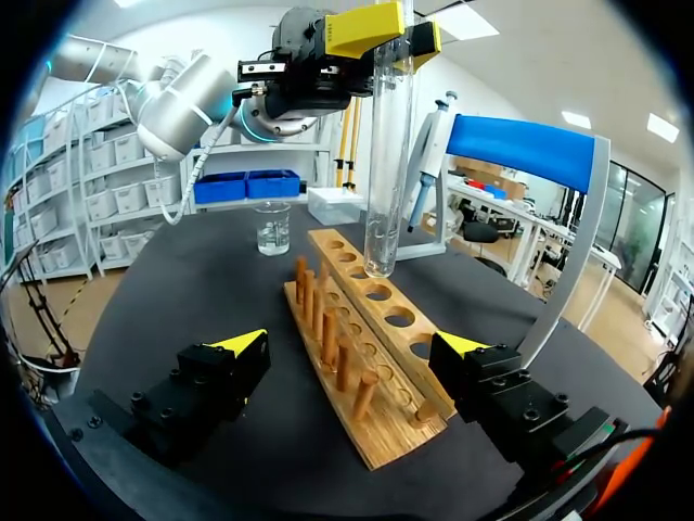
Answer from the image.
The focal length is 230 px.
[request] Find the difference in distance from the camera, the spot at [337, 153] versus the spot at [365, 365]. Answer in metres.
[reply] 1.600 meters.
[request] Give an estimate of the distance between the spot at [394, 350] and the spot at [244, 264]. Answer in metres.
[reply] 0.305 meters.
[request] Are the camera and the spot at [244, 264] separated by more than 0.7 meters?
[reply] No.
[request] what depth is the spot at [382, 173] at
Answer in metres.
[reply] 0.123 meters.
[request] how far apart the spot at [382, 173] and the spot at [258, 296]
Answer in metres.
[reply] 0.236 meters.
[request] Is the spot at [394, 350] at a shallower depth than the spot at [258, 296]?
[reply] Yes.
